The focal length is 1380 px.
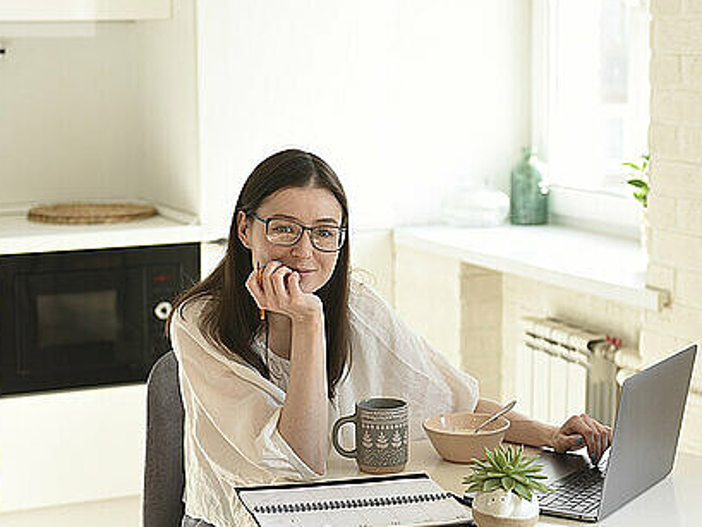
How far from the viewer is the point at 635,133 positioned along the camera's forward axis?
410cm

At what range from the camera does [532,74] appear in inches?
177

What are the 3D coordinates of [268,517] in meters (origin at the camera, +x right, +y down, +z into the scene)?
(-0.12, 0.36, 1.95)

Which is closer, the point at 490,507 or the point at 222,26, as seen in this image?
the point at 490,507

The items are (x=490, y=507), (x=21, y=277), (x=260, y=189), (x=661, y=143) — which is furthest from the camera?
(x=21, y=277)

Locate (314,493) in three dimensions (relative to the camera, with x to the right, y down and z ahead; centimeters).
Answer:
(-5, 34, 205)

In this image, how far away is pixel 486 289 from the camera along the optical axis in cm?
423

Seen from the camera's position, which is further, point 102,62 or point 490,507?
point 102,62

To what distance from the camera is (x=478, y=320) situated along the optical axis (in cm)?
425

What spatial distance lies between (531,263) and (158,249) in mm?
1121

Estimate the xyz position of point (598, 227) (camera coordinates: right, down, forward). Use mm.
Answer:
(755, -110, 4214)

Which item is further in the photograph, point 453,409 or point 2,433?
point 2,433

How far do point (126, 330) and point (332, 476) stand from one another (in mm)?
2035

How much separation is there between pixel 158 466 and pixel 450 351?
77.5 inches

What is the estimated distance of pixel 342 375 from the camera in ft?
8.04

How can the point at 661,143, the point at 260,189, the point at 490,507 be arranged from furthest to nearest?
1. the point at 661,143
2. the point at 260,189
3. the point at 490,507

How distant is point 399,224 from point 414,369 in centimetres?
194

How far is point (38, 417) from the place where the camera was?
3.97 meters

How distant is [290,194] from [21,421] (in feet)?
6.27

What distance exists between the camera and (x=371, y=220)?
4.37 metres

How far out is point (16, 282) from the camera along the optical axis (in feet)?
12.9

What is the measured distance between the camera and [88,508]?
4.13m

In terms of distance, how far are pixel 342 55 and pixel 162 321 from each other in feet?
3.23
